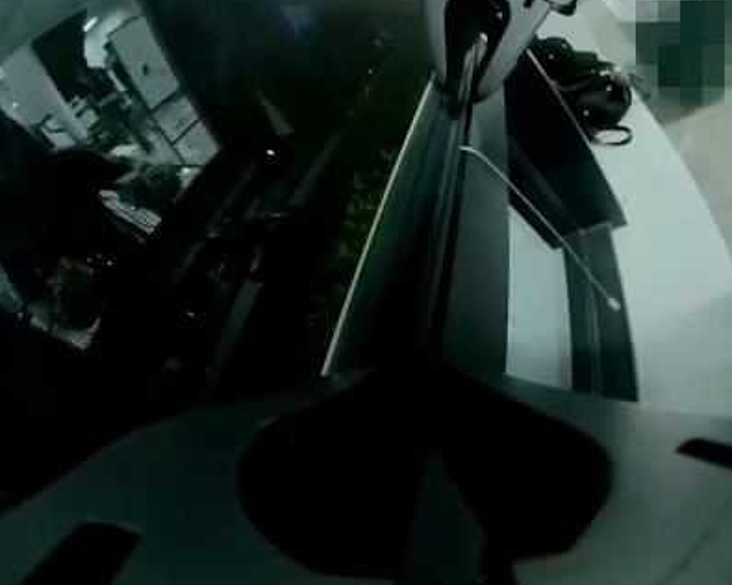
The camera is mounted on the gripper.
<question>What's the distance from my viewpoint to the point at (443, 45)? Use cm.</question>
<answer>16.1</answer>
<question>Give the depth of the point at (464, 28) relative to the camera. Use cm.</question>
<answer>16.0</answer>
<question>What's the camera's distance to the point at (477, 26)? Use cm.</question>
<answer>16.1</answer>
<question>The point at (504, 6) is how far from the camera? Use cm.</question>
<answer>12.2</answer>
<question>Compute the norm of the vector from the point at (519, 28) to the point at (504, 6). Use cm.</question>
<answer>2.5</answer>
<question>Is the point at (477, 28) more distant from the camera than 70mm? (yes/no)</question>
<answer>yes</answer>
